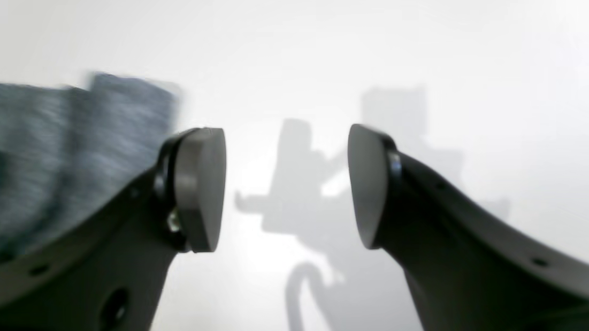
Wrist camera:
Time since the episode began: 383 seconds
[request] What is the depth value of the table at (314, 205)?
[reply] The table at (314, 205) appears at a camera distance of 21.6 cm.
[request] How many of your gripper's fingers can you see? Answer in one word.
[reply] Two
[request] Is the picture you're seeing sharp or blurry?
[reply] It's somewhat blurry, with soft edges throughout.
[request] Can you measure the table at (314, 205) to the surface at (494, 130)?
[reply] The surface at (494, 130) lies at a distance from the table at (314, 205) of about 13.6 cm.
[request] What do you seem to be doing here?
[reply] Possibly handling some cloth
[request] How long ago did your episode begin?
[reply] 383 seconds ago
